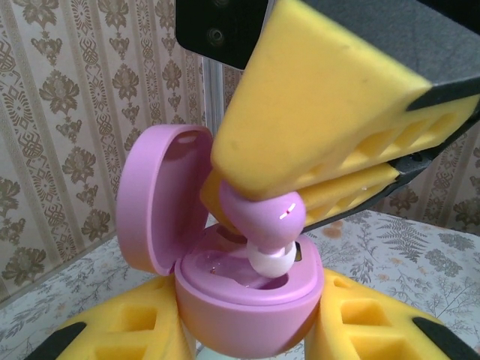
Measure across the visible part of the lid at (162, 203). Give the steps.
Actual size ≈ 3.7 cm
Edges: (158, 273), (168, 125)
Size in pixels = sqrt((168 - 158)^2 + (273 - 125)^2) = 148 px
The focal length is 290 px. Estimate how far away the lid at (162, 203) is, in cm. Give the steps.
Depth = focal length * actual size / size in pixels = 290 * 3.7 / 148 = 7.2 cm
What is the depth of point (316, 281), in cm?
7.7
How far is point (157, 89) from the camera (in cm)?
68.7
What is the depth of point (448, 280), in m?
0.49
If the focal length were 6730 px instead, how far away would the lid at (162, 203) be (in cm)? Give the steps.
Depth = focal length * actual size / size in pixels = 6730 * 3.7 / 148 = 168.2 cm
